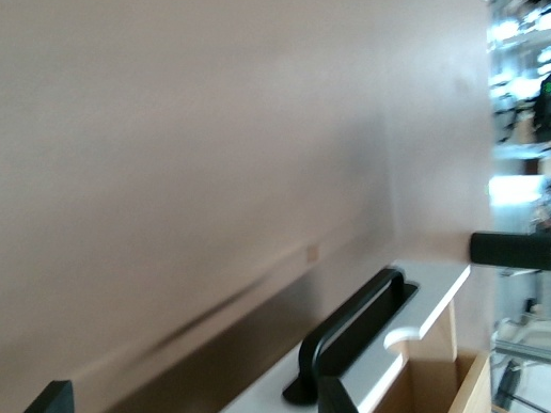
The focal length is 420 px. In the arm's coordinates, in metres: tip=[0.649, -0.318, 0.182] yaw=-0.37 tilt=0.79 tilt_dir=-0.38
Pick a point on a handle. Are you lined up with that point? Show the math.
Handle: at (356, 320)
Where the gripper would land, going straight down: (25, 302)
Gap right in the picture ≈ 0.215 m
Gap up in the picture ≈ -0.035 m
Picture right, in the arm's axes = (cos(yaw), sin(yaw)) = (cos(-0.37), sin(-0.37)) = (0.932, -0.362)
Picture up, in the arm's axes = (-sin(yaw), cos(yaw)) = (0.362, 0.932)
Move = gap right · picture right + gap up · picture up = 0.215 · (0.932, -0.362) + (-0.035) · (0.362, 0.932) = (0.188, -0.110) m
New position = tip + move = (0.649, -0.318) + (0.188, -0.110) = (0.837, -0.428) m
Length of the move = √(0.188² + (-0.110)²) = 0.218 m
Lined up (within 0.02 m)? 0.218 ≥ 0.02, so no
